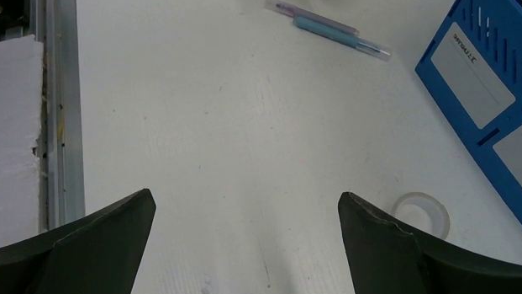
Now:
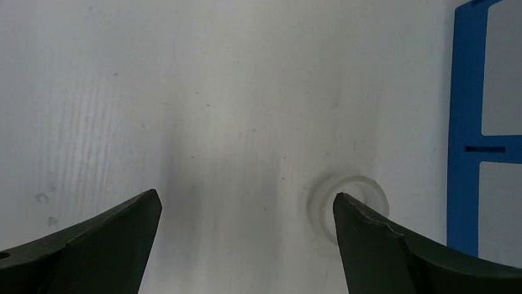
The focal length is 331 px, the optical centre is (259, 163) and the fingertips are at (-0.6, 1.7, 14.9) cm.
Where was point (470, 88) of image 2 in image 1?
[453, 106]
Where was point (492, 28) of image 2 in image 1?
[440, 67]
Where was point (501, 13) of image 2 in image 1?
[438, 57]
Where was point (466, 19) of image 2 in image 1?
[423, 71]
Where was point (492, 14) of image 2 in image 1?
[434, 61]
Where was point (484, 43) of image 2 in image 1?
[442, 77]
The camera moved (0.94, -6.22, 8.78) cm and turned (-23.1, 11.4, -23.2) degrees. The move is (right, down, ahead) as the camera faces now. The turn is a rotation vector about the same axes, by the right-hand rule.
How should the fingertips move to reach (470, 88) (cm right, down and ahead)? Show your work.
In image 1: (453, 106)
Lens distortion: small
Corrected for the turn = (453, 106) rotated by (23.1, -11.4, 23.2) degrees = (422, 43)
Disparity in x = 422 - 470 = -48 px
Pixels from centre = 422 - 259 = 163 px
Depth = (focal length * move right - pixels from centre * move ahead) / disparity = (331 * 0.94 - 163 * 8.78) / (-48) = (311.14 - 1431.14) / (-48) = -1120 / (-48) = 23.3 cm
Right of the camera ≈ 15.1 cm
Down from the camera ≈ -5.4 cm
From the fingertips = (right, down, depth) - fingertips = (15.1, -5.4, 23.3) - (-0.6, 1.7, 14.9) = (15.7, -7.1, 8.4) cm
Is that point where the fingertips would close? no
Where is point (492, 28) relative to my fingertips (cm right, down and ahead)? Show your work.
In image 1: (440, 67)
Lens distortion: small
Corrected for the turn = (440, 67) rotated by (23.1, -11.4, 23.2) degrees = (436, -3)
Disparity in x = 436 - 492 = -56 px
Pixels from centre = 436 - 259 = 177 px
Depth = (focal length * move right - pixels from centre * move ahead) / disparity = (331 * 0.94 - 177 * 8.78) / (-56) = (311.14 - 1554.06) / (-56) = -1242.92 / (-56) = 22.2 cm
Right of the camera ≈ 15.9 cm
Down from the camera ≈ -9.2 cm
From the fingertips = (right, down, depth) - fingertips = (15.9, -9.2, 22.2) - (-0.6, 1.7, 14.9) = (16.5, -10.9, 7.3) cm
Is that point where the fingertips would close? no
